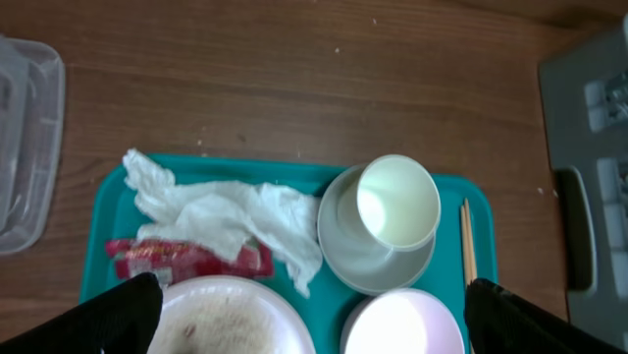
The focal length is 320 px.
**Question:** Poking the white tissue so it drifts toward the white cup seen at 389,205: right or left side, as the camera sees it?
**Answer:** Left.

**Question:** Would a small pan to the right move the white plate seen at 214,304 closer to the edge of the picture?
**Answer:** Yes.

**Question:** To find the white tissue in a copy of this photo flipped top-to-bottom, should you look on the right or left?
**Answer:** Left.

